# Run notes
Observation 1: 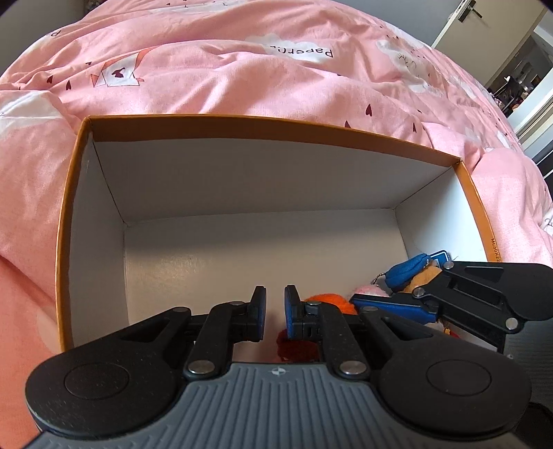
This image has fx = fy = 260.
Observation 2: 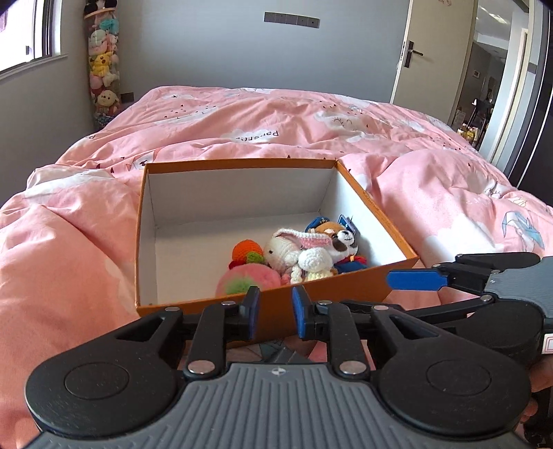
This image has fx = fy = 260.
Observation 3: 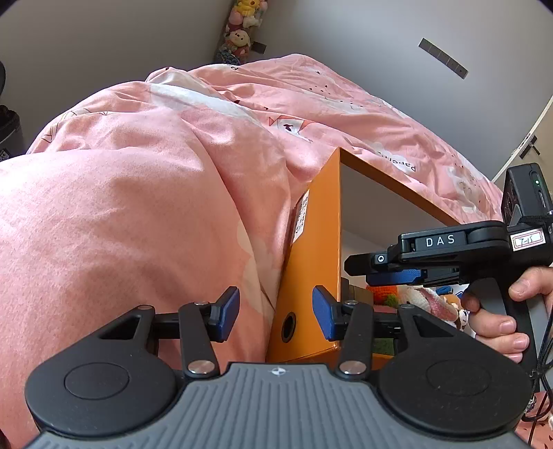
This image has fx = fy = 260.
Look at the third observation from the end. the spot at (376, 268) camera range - 25.2 centimetres
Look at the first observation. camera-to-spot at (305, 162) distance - 16.4 centimetres
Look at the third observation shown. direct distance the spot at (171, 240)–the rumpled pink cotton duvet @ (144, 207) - 2.6 centimetres
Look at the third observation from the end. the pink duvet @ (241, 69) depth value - 23.2 centimetres
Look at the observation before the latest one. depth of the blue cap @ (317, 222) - 36.7 centimetres
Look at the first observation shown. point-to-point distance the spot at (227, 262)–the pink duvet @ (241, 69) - 19.7 centimetres
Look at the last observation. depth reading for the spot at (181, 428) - 3.9 centimetres
